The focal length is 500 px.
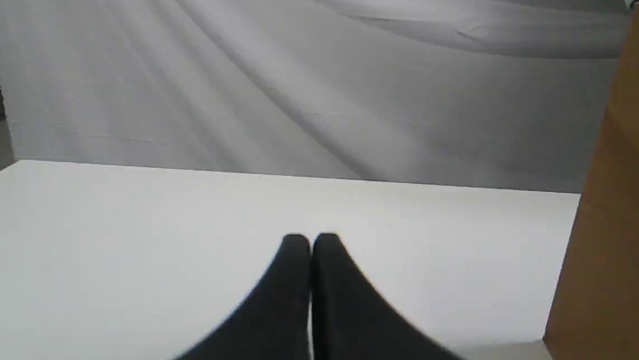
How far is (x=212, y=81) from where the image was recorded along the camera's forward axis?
2.701 ft

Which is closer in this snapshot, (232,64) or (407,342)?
(407,342)

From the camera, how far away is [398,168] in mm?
892

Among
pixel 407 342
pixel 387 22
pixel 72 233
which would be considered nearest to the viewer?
pixel 407 342

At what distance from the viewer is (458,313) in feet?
1.514

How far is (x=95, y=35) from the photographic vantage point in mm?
792

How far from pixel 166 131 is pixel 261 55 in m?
0.215

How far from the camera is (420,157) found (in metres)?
0.885

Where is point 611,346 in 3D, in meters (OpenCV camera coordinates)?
(0.191, 0.108, 0.343)

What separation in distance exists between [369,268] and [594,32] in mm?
579

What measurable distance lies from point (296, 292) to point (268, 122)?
77.9cm

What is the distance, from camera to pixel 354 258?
0.538 meters

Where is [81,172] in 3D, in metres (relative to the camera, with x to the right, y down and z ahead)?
(-0.350, -0.012, 0.736)

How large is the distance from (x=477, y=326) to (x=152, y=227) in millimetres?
367

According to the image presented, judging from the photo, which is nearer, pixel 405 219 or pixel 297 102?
pixel 405 219

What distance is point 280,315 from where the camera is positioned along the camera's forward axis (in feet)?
0.264

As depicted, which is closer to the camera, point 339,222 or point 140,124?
point 339,222

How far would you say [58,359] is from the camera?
1.319 ft

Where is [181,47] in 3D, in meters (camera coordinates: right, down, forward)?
(-0.223, -0.214, 0.800)

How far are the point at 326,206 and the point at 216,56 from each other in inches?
13.20

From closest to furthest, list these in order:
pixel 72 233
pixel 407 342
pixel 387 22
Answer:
pixel 407 342 < pixel 72 233 < pixel 387 22

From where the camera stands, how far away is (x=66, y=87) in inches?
32.69

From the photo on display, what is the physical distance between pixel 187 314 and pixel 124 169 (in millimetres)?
366
